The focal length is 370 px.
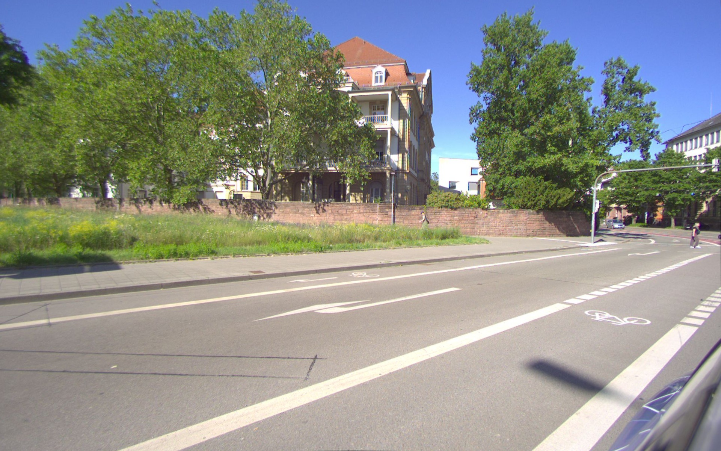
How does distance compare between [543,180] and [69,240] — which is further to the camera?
[543,180]

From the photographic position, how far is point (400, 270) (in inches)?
445

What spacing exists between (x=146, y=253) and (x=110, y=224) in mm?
2358

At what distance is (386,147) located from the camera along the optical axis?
4271 cm

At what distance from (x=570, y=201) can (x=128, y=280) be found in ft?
124

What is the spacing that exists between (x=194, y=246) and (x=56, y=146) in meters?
31.5

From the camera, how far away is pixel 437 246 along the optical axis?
1785cm

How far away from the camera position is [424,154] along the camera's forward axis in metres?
53.5

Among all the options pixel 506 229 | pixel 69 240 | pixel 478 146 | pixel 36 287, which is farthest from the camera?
pixel 478 146

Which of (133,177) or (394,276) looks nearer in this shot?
(394,276)

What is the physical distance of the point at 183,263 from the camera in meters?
10.4

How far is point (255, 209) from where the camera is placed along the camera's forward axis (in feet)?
108

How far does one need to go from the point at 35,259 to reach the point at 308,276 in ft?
21.8

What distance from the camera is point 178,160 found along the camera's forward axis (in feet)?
99.5

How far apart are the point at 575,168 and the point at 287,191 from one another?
30.7 m

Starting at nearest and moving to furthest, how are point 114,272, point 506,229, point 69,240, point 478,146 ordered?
point 114,272 → point 69,240 → point 506,229 → point 478,146

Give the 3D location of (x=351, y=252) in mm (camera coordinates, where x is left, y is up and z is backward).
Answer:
(171, -1168, -14337)

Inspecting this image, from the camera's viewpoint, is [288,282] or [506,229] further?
[506,229]

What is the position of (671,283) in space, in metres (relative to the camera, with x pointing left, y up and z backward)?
(-8.09, -1.53, -9.55)

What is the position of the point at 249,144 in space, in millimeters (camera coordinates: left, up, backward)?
(9284, 6470, -32591)

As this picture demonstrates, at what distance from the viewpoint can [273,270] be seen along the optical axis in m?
10.0

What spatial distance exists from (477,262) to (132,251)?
11.3 meters

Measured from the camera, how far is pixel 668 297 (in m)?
7.66
